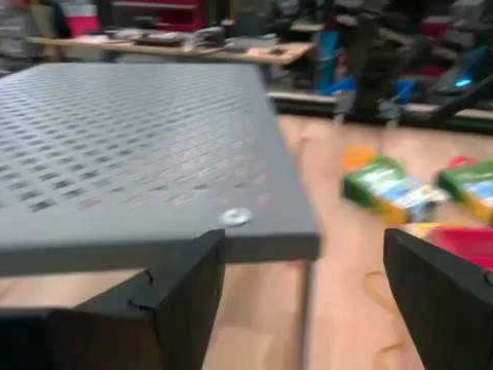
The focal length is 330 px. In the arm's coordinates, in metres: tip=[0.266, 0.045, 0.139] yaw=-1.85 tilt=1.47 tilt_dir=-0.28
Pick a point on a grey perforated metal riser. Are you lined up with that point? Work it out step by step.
Grey perforated metal riser: pixel (106, 153)
Spot straight below the gripper: (307, 245)
Error right in the image ≈ -0.093 m
Error up in the image ≈ 0.062 m
Image right, in the arm's axes = (cos(yaw), sin(yaw)) = (cos(-1.85), sin(-1.85)) = (-0.276, -0.961)
Image up, in the arm's axes = (-sin(yaw), cos(yaw)) = (0.961, -0.276)
Move = error right * image right + error up * image up = -0.093 * (-0.276, -0.961) + 0.062 * (0.961, -0.276) = (0.085, 0.072) m
Target = tip + move = (0.266, 0.045) + (0.085, 0.072) = (0.351, 0.117) m
Length of the move = sqrt(0.085^2 + 0.072^2) = 0.111 m
Lined up (within 0.02 m)? 0.111 >= 0.02, so no
